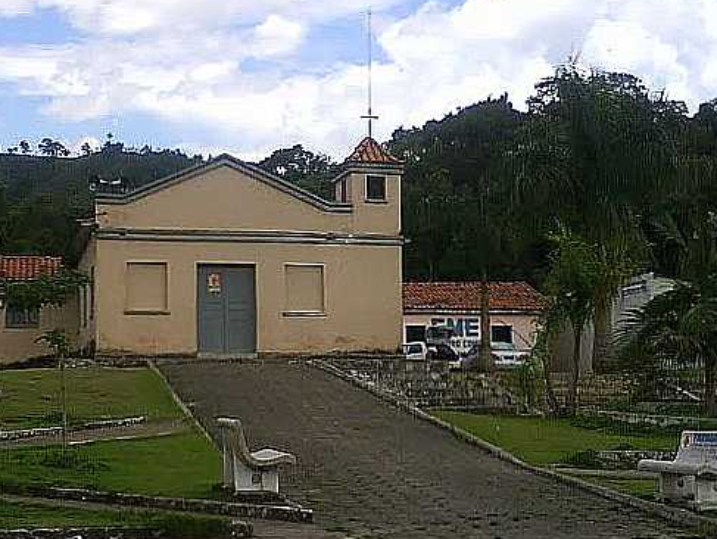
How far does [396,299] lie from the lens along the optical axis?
3293 centimetres

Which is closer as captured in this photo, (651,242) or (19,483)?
(19,483)

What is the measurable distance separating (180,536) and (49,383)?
14727 millimetres

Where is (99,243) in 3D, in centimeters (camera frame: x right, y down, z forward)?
(-557, -56, 3104)

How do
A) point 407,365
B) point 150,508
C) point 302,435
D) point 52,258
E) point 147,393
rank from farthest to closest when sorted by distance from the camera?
point 52,258, point 407,365, point 147,393, point 302,435, point 150,508

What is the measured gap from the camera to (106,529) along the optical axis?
11.0 metres

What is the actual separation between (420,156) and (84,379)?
15014mm

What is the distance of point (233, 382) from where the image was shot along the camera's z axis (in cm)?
2524

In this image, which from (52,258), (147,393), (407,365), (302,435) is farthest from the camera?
(52,258)

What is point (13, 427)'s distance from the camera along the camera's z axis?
744 inches

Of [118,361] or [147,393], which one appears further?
[118,361]

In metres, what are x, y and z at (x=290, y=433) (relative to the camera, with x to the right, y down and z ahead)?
(-0.90, 2.17, 19.13)

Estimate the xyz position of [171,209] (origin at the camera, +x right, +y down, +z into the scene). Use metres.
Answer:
(-4.09, -1.31, 31.69)

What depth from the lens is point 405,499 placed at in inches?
545

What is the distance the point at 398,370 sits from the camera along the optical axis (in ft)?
90.9

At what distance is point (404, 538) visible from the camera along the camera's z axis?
1176 cm

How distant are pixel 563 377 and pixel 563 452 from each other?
960 centimetres

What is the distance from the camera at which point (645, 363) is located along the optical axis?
76.7ft

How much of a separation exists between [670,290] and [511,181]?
27.9 feet

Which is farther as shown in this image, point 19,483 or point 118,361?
point 118,361

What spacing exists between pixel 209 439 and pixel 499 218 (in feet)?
49.4

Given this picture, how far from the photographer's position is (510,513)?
42.9ft

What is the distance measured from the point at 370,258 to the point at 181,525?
2189cm
